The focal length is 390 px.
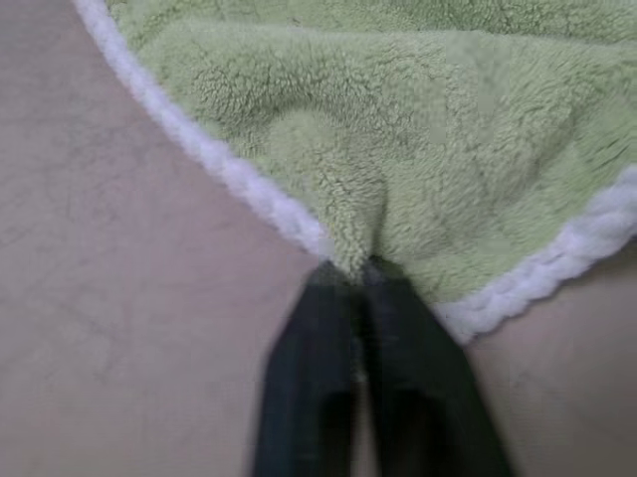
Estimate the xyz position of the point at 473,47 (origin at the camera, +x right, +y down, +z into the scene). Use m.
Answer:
(0.039, -0.047, 0.096)

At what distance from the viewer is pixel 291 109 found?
0.104m

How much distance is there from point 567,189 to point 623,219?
0.48 inches

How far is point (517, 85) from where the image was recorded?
0.090 meters

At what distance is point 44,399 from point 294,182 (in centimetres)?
8.3

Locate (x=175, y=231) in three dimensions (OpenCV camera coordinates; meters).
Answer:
(-0.039, -0.002, 0.111)

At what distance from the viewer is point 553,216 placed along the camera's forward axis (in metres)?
0.089

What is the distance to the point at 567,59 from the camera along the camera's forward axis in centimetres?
8.8

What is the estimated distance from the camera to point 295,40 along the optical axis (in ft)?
0.336

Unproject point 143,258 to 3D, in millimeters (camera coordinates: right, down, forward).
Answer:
(-47, 6, 109)

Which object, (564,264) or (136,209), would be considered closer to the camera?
(564,264)

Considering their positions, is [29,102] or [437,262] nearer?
[437,262]

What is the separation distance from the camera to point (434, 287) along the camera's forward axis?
0.091 meters

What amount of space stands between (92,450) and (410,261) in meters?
0.089

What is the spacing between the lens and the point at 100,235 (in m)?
0.112

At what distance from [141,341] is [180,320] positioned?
1.1 cm

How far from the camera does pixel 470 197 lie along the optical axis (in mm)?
92

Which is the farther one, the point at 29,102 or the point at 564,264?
the point at 29,102

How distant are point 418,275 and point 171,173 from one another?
7.5 centimetres

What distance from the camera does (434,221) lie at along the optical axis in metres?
0.093

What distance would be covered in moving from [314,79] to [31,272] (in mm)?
94
